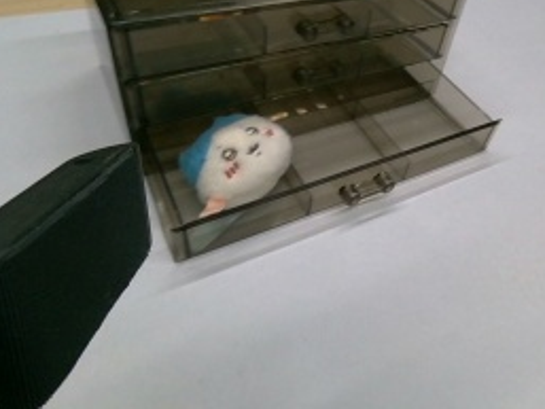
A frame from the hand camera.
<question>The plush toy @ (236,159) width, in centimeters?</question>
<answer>6.1 centimeters</answer>
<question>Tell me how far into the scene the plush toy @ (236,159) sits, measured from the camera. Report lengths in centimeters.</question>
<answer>25.0 centimeters</answer>
